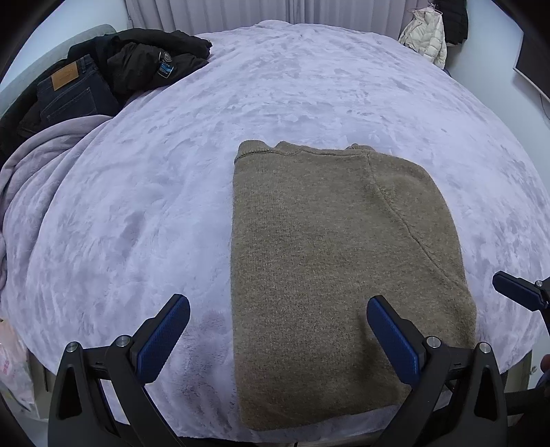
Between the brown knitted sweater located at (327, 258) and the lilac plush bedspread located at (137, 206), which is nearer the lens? brown knitted sweater
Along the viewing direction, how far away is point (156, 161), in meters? 0.278
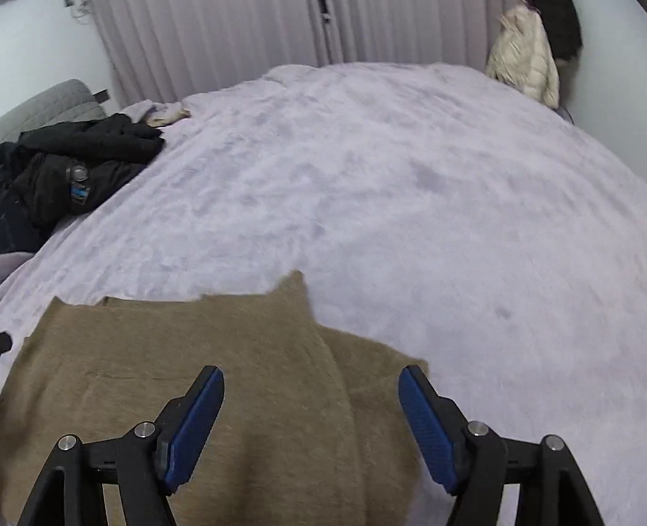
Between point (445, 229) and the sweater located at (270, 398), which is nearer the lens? sweater located at (270, 398)
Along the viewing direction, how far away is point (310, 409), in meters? 0.151
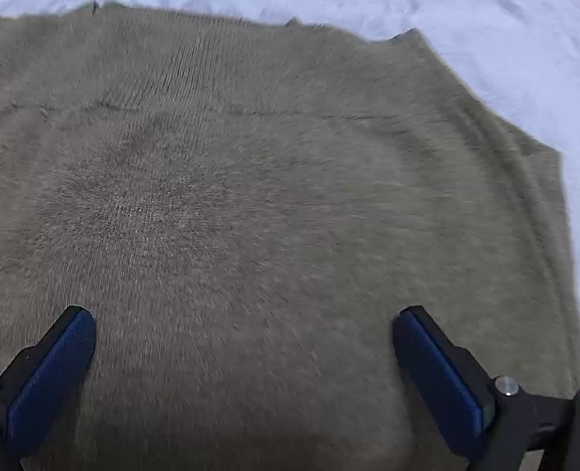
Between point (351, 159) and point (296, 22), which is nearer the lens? point (351, 159)
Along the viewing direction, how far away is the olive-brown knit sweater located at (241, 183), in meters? 0.143
